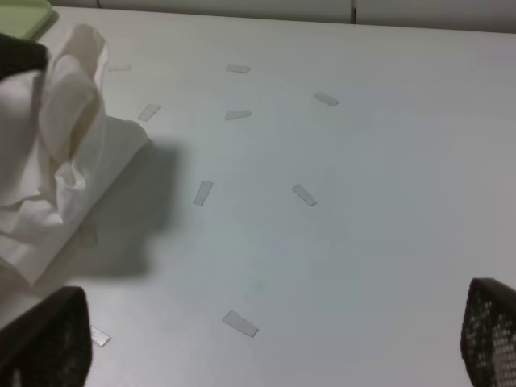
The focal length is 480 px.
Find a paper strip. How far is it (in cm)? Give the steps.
Position in the image: (234, 320)
Endpoints: (227, 315), (255, 334)
Apparent size = √((255 − 227)² + (334 − 315)²) = 34 px
Actual size ≈ 2.9 cm
Depth = focal length × actual size / apparent size = 480 × 2.9 / 34 = 40.9 cm
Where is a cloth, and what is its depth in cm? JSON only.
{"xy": [65, 151], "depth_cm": 40.2}
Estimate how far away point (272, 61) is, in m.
0.629
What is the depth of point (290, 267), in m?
0.418
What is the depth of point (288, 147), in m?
0.518
